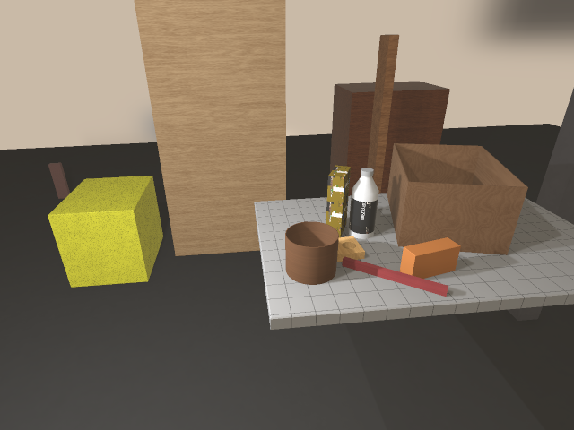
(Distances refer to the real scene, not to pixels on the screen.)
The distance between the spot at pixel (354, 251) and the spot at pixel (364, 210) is 11.6 centimetres.
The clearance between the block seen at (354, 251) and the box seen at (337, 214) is 2.8 centimetres.
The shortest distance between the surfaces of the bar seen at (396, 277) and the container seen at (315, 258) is 1.7 centimetres.
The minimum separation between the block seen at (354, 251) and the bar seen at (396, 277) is 0.9 centimetres.
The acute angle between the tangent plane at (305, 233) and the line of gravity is 0 degrees.
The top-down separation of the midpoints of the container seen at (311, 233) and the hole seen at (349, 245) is 11.9 centimetres.
